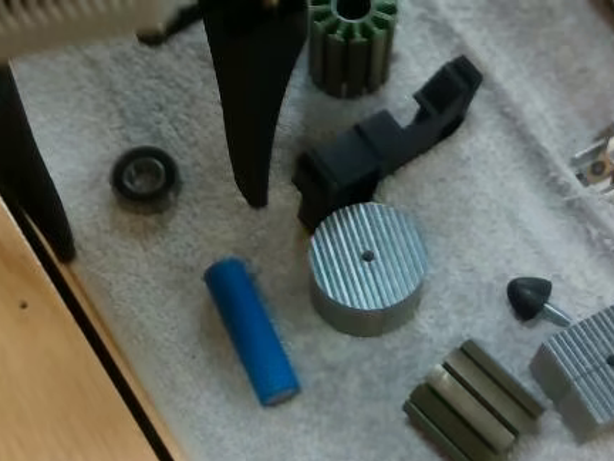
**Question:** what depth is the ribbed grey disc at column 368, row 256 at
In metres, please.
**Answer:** The depth is 0.358 m.

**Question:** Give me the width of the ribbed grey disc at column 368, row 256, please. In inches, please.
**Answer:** About 1.9 in.

